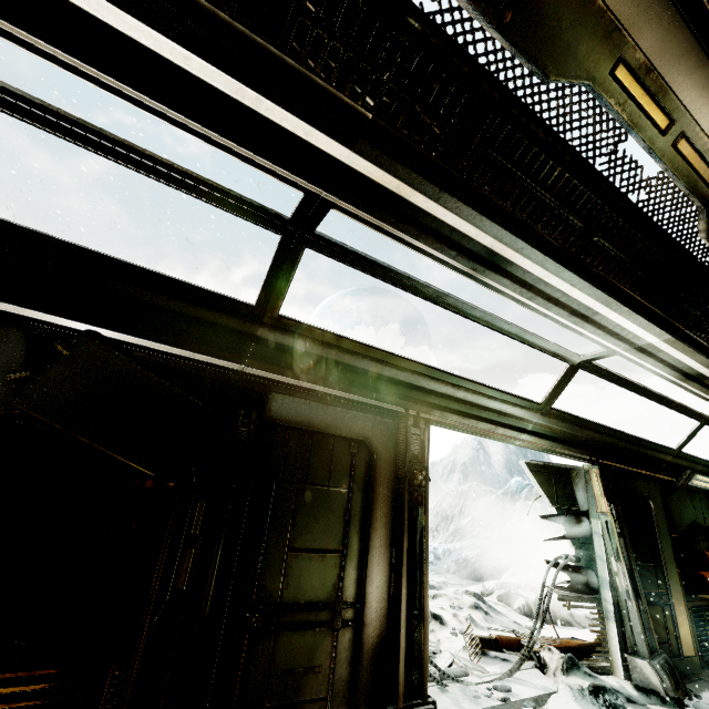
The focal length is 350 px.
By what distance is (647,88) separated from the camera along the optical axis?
207 cm

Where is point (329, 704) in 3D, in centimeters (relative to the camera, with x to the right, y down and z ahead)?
(-19, 265, 269)

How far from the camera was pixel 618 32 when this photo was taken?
188cm

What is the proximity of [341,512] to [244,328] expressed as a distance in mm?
1817

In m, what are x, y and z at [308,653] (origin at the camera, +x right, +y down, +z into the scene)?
(-0.35, 2.28, 2.71)

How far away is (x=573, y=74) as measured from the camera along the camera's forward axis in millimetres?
1938

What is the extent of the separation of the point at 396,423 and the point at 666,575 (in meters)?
5.35

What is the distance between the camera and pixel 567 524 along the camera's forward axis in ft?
17.9

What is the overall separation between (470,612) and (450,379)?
243 inches

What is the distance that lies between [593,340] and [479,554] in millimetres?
17307

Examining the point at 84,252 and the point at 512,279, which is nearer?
the point at 84,252

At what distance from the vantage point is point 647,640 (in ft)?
15.1

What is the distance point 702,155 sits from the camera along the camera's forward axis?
7.88 ft

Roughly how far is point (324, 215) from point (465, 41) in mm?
1190

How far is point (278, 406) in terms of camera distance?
311cm

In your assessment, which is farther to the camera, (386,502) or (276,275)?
(386,502)

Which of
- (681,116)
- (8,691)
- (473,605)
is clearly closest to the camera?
(8,691)

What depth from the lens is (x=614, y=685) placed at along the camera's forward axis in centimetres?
428

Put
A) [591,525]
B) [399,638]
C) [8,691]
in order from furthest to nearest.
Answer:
[591,525] → [399,638] → [8,691]

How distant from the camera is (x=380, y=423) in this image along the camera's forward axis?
11.8 ft

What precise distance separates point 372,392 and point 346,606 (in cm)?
183

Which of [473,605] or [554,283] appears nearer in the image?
[554,283]

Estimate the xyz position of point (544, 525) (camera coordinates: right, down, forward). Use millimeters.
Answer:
(9563, 8615, 17844)
